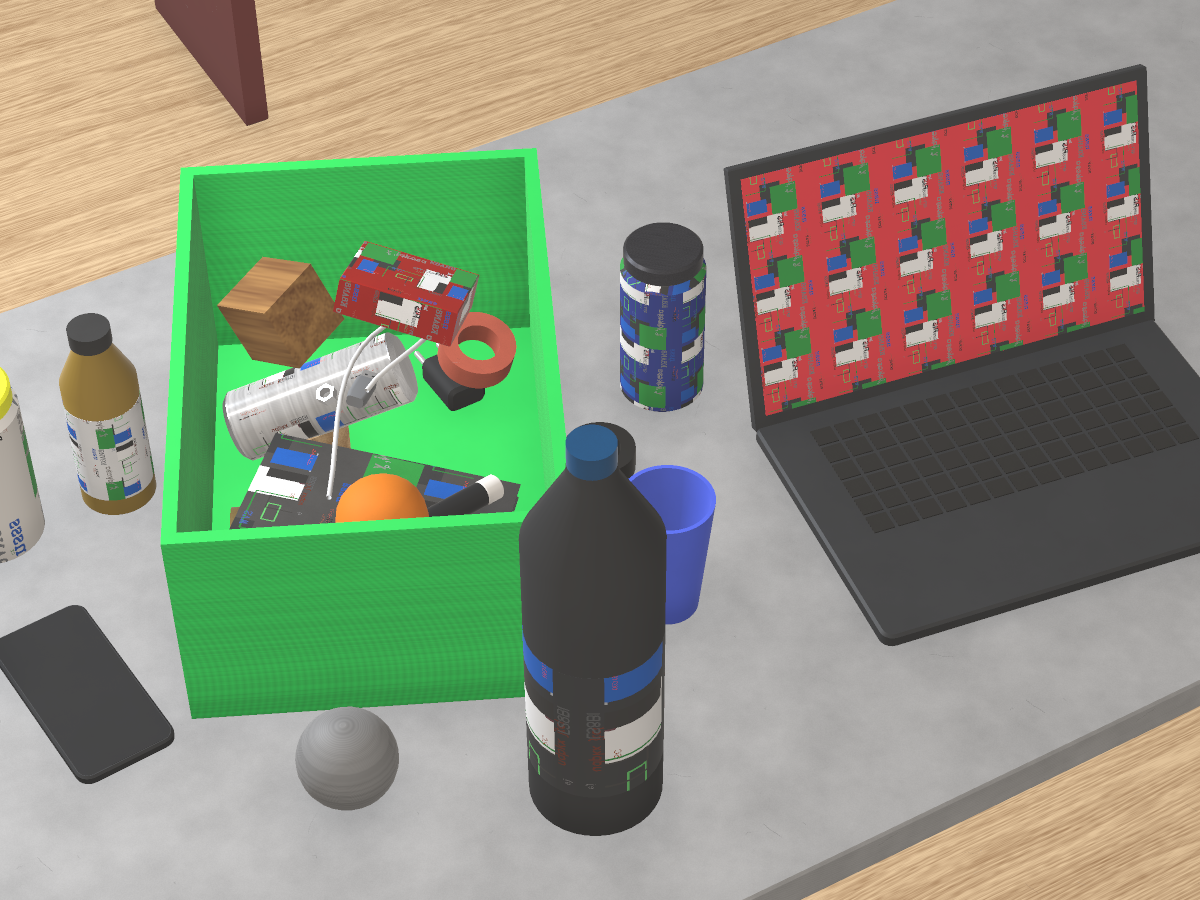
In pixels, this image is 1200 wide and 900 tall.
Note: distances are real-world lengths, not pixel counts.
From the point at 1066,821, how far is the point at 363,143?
4.264 ft

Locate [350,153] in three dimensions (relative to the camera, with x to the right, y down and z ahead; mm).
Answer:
(-311, -370, 3278)

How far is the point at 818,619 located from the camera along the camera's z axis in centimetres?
182.3

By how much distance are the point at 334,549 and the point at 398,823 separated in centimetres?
18.7

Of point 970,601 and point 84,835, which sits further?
point 970,601

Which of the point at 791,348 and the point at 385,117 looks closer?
the point at 791,348

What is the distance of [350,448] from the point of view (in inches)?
75.76

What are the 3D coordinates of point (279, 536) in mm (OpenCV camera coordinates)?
(-201, 54, 1649)

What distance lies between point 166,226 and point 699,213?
3.951 ft

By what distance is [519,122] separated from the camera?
3321 millimetres

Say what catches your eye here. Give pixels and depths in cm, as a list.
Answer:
- can (298, 401): 187.6 cm

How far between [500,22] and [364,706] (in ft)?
6.102

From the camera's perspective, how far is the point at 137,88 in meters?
3.377

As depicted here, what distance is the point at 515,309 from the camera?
202.4 centimetres

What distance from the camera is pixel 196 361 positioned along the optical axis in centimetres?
184.7

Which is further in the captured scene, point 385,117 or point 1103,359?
point 385,117

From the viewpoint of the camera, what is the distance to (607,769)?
1645 mm

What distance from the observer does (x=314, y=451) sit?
1.866m
